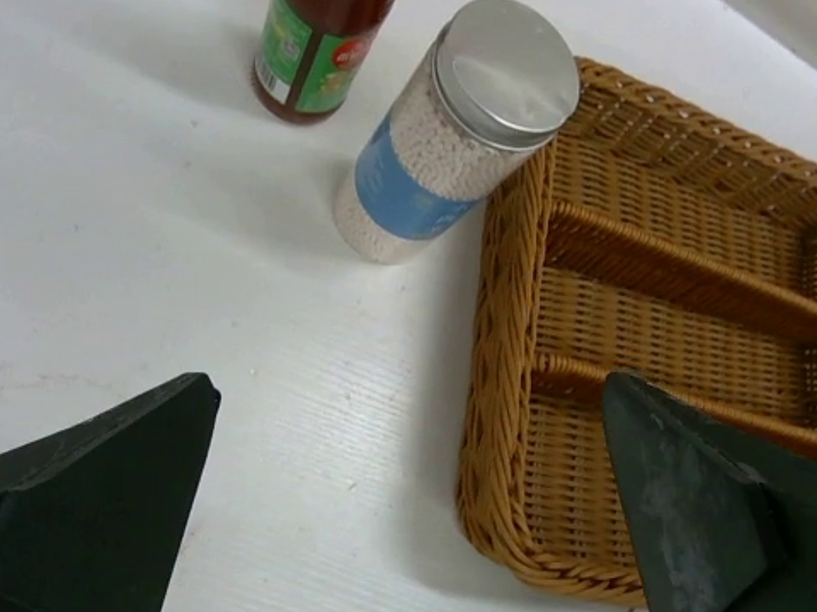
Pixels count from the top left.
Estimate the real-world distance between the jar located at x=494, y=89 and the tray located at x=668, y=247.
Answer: Approx. 17.9 cm
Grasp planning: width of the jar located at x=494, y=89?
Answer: Approx. 5.3 cm
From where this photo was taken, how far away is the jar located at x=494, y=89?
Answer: Approx. 23.9 cm
